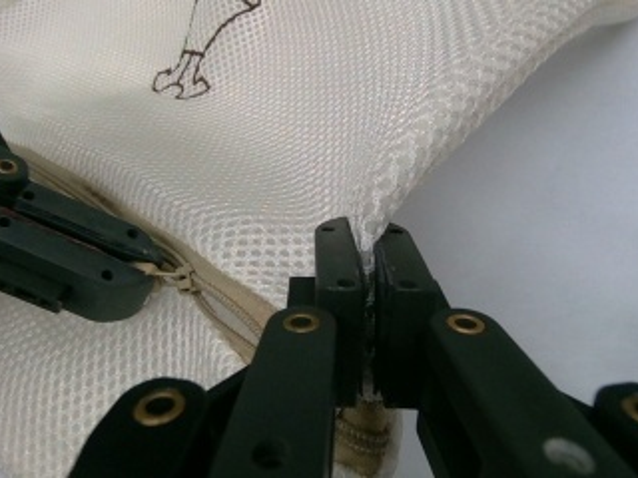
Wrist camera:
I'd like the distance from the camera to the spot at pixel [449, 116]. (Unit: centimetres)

10.6 cm

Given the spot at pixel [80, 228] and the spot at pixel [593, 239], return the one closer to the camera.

the spot at pixel [80, 228]

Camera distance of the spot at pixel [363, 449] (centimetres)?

8.6 cm

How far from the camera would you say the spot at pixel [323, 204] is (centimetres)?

15.7 cm

